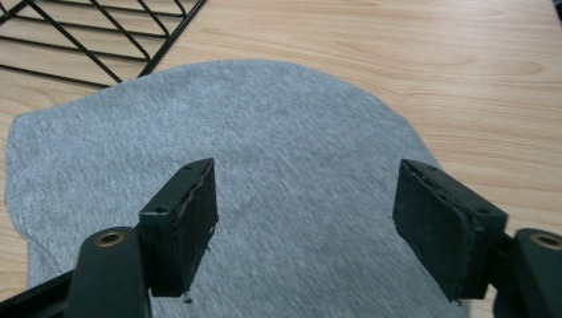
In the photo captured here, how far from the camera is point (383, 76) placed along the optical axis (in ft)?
0.663

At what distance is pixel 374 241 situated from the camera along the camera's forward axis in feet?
0.451

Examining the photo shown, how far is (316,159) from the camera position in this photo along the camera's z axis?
0.537 feet

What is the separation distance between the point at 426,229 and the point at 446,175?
0.056 feet

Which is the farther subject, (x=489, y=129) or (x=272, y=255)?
(x=489, y=129)

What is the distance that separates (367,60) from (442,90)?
5.5 cm

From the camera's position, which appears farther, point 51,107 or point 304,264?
point 51,107

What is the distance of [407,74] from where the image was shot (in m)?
0.201

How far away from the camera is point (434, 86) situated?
19.3 cm

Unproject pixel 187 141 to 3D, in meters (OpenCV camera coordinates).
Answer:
(-0.057, -0.011, 0.178)

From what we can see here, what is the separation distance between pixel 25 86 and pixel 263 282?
0.242 m

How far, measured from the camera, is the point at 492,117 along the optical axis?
0.177m

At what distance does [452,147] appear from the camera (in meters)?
0.168

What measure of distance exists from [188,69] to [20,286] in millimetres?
155

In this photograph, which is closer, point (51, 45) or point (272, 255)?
point (272, 255)

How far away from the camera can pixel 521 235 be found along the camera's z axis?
0.062 metres

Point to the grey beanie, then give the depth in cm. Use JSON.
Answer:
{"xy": [265, 153], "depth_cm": 16.9}

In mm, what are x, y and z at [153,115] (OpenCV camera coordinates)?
(-86, -29, 194)
